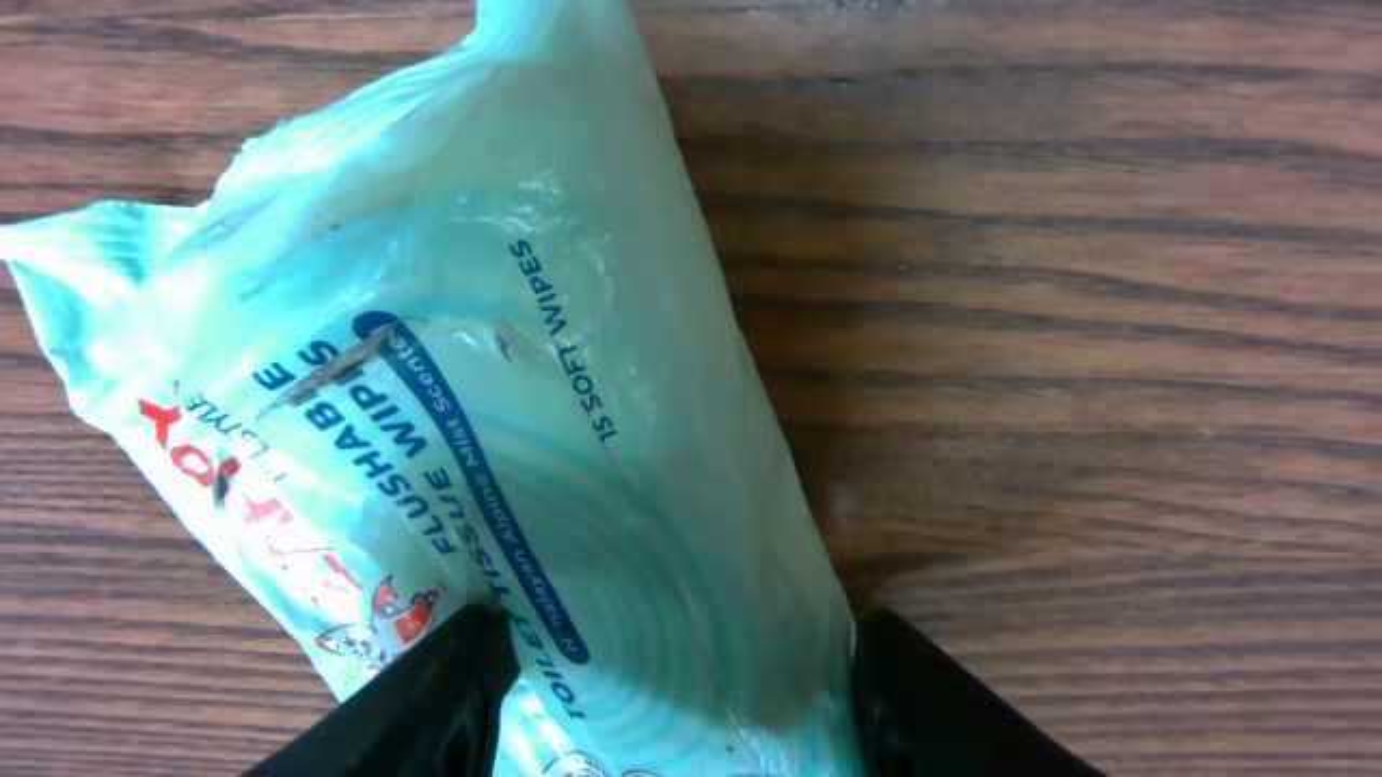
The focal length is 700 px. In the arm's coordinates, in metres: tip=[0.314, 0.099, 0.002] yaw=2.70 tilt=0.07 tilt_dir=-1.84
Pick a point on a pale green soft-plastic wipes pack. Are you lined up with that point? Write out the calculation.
Pale green soft-plastic wipes pack: pixel (400, 352)
Going straight down, the gripper lands at: (683, 642)
Offset right in the picture: about -0.031 m
Offset up in the picture: about 0.042 m
Picture right, in the arm's axes = (cos(yaw), sin(yaw)) = (cos(2.70), sin(2.70)) = (-0.904, 0.427)
Picture up, in the arm's axes = (-sin(yaw), cos(yaw)) = (-0.427, -0.904)
Move = offset right * picture right + offset up * picture up = -0.031 * (-0.904, 0.427) + 0.042 * (-0.427, -0.904) = (0.010, -0.051) m
Target = tip + move = (0.314, 0.099) + (0.010, -0.051) = (0.324, 0.048) m
Distance to move = sqrt(0.010^2 + (-0.051)^2) = 0.052 m
Lined up (within 0.02 m)? 0.052 >= 0.02, so no
